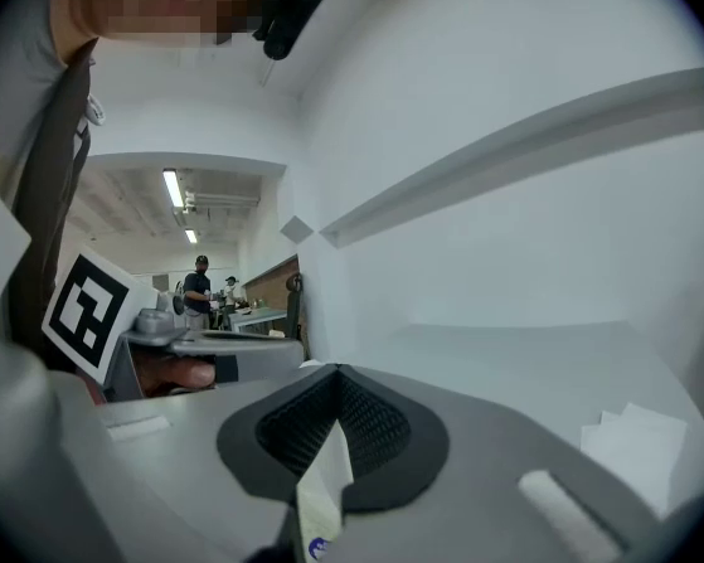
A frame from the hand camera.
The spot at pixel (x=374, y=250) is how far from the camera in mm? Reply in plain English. It's roughly 1247 mm from the lens.
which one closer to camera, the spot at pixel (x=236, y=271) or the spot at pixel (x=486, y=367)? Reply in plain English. Should be the spot at pixel (x=486, y=367).
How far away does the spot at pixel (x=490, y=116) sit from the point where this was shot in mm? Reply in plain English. Depth: 467 mm.
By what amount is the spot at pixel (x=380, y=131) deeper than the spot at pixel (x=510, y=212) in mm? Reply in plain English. The spot at pixel (x=380, y=131) is 252 mm farther back.
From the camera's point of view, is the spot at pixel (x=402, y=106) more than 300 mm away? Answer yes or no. yes
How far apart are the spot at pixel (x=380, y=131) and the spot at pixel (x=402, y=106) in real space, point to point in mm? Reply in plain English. My estimate is 179 mm.
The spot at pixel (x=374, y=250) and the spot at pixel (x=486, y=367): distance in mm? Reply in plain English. 944 mm
